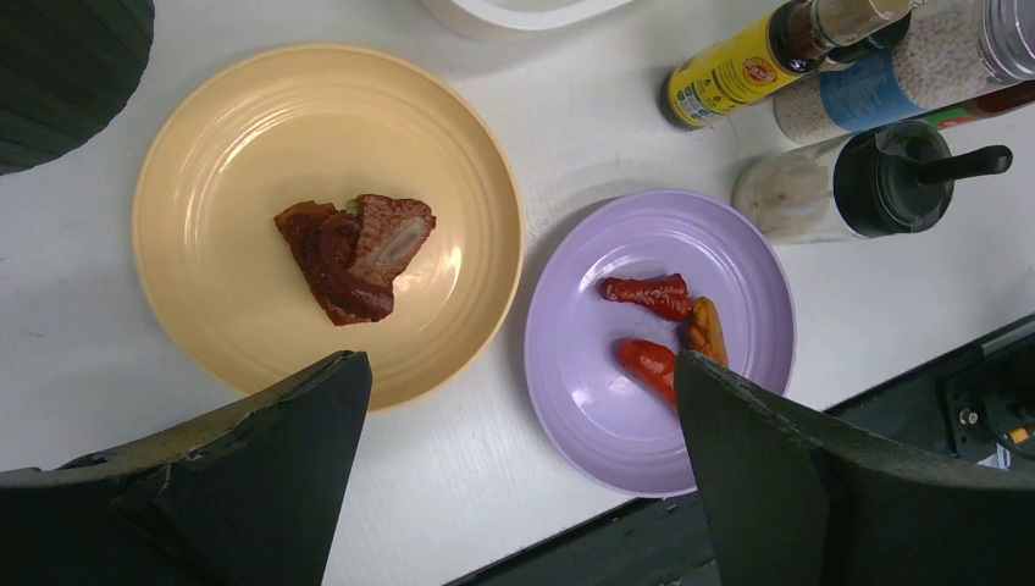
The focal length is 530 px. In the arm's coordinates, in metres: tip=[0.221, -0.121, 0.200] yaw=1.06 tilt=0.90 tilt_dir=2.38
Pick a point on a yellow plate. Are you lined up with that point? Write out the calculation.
Yellow plate: pixel (321, 122)
Going straight down, the gripper lands at: (436, 324)
Offset right in the picture ~ -0.064 m
Offset up in the picture ~ 0.114 m
Picture right, in the arm's axes = (cos(yaw), sin(yaw)) = (cos(1.06), sin(1.06)) = (0.489, 0.872)
Picture up, in the arm's axes = (-sin(yaw), cos(yaw)) = (-0.872, 0.489)
Move = offset right * picture right + offset up * picture up = -0.064 * (0.489, 0.872) + 0.114 * (-0.872, 0.489) = (-0.131, 0.000) m
Goal = tip + move = (0.221, -0.121) + (-0.131, 0.000) = (0.090, -0.121) m
Distance to move = sqrt((-0.131)**2 + 0.000**2) = 0.131 m
Lined up (within 0.02 m)? 0.131 >= 0.02, so no
